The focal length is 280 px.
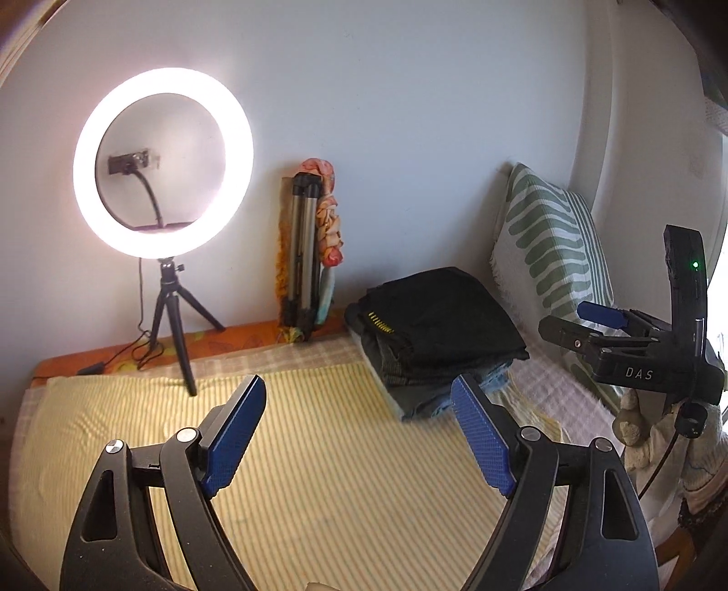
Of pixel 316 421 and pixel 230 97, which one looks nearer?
pixel 230 97

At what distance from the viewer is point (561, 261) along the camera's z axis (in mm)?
568

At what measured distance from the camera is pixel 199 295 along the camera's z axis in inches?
18.00

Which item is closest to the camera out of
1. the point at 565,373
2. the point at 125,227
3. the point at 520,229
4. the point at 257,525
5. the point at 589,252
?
the point at 257,525

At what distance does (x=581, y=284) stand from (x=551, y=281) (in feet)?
0.50

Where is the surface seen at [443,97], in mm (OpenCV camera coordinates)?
(179, -431, 450)

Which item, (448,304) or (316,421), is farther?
(448,304)

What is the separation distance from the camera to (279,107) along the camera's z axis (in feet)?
1.14

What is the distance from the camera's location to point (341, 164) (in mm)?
454

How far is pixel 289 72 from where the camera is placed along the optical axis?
12.44 inches

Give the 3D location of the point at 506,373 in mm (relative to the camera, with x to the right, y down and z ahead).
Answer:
(295, 143, 488)

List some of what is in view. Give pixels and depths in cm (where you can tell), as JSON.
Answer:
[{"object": "lit ring light", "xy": [163, 162]}, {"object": "yellow striped sheet", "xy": [319, 478], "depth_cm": 29.5}]

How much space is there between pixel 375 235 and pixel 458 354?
0.32 metres

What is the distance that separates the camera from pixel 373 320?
1.531ft

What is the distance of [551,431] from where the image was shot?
37.3cm

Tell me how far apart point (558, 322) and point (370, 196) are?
43.8cm

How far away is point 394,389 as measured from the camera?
1.294ft

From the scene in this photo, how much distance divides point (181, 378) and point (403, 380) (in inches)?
14.08
